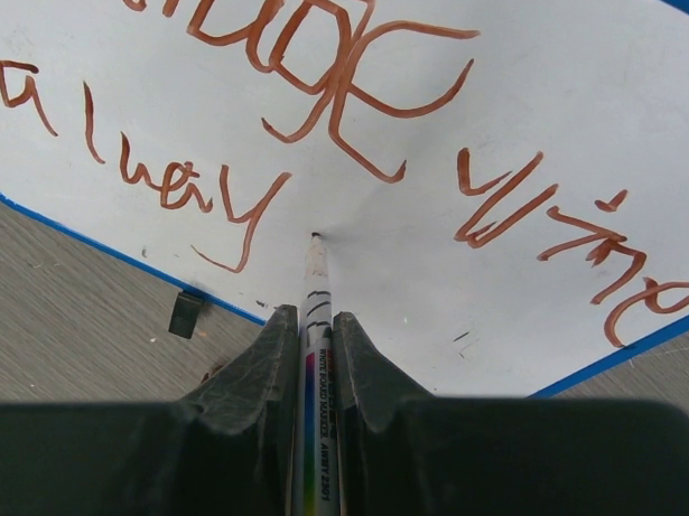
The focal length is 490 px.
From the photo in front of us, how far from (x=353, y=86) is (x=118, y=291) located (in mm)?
204

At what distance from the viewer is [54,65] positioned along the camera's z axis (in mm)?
165

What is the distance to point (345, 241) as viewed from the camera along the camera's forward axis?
189mm

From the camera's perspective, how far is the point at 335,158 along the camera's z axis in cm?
16.1

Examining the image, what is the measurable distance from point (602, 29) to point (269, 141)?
0.326 ft

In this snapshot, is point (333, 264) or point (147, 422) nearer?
point (147, 422)

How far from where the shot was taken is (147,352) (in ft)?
0.928

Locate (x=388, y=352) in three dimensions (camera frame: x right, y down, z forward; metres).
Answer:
(0.022, 0.047, 0.242)

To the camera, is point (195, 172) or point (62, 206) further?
point (62, 206)

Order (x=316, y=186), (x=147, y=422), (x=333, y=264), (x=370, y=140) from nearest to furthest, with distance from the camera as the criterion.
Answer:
(x=147, y=422) → (x=370, y=140) → (x=316, y=186) → (x=333, y=264)

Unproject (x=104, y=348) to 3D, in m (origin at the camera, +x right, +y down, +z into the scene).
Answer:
(-0.142, 0.054, 0.281)

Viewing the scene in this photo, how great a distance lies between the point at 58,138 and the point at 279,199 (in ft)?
0.319

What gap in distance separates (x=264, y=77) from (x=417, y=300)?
108 mm

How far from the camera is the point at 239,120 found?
0.160m

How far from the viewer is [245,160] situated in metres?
0.173

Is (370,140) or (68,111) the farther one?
(68,111)

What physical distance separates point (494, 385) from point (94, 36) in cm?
22.0

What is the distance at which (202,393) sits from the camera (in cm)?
8.4

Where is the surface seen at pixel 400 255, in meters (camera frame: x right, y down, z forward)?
(0.021, -0.001, 0.187)

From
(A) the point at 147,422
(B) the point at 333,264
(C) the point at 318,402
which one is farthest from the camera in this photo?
(B) the point at 333,264

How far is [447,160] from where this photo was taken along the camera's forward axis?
149 millimetres

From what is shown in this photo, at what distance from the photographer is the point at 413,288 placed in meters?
0.198

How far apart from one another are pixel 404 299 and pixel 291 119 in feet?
0.300
